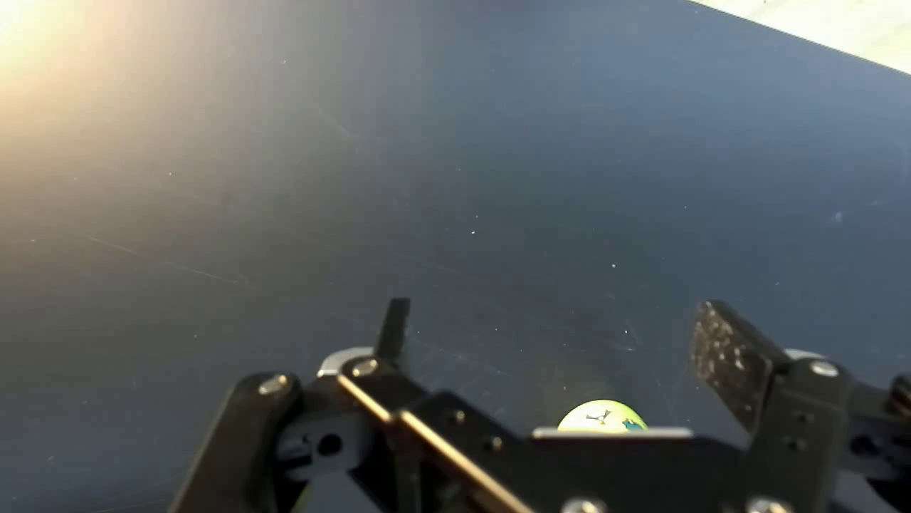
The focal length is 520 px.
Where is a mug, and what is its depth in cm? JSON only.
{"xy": [601, 415], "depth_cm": 44.7}
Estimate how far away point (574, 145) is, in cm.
41.2
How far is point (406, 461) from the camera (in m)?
0.095
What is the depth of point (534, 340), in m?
0.446
